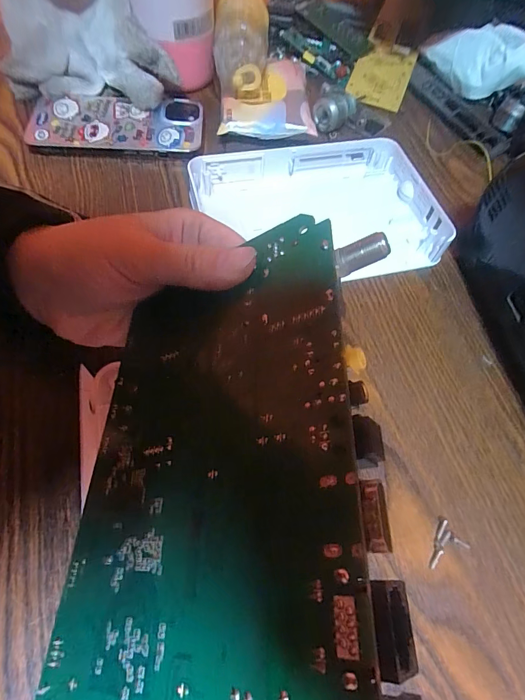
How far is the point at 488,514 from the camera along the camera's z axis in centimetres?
20.6

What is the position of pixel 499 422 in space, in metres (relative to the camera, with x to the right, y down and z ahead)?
(0.147, 0.045, 0.232)

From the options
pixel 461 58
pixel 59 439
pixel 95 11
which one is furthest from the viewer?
pixel 461 58

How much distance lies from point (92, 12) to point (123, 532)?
0.415 metres

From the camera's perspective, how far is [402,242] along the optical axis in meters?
0.290

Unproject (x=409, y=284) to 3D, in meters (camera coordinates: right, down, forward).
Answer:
(0.109, -0.049, 0.276)

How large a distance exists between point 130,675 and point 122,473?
0.057 m

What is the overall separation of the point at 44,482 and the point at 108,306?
111 millimetres

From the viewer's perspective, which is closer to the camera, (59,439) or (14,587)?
(14,587)

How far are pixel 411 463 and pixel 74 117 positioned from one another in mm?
381

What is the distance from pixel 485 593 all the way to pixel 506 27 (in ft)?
1.495

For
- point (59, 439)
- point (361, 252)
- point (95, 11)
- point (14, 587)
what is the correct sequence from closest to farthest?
point (361, 252) < point (14, 587) < point (59, 439) < point (95, 11)

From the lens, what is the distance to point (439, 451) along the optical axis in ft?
0.725

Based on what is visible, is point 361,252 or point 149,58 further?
point 149,58

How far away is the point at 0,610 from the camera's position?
171mm

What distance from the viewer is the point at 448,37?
1.185 feet

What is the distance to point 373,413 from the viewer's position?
0.229 metres

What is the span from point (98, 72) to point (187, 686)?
1.410 feet

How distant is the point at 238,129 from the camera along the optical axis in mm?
322

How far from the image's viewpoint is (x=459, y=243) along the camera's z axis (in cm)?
28.6

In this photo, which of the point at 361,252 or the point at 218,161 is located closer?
the point at 361,252

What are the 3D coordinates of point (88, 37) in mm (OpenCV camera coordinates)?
(-153, -275, 328)

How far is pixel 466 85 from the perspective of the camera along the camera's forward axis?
1.213ft
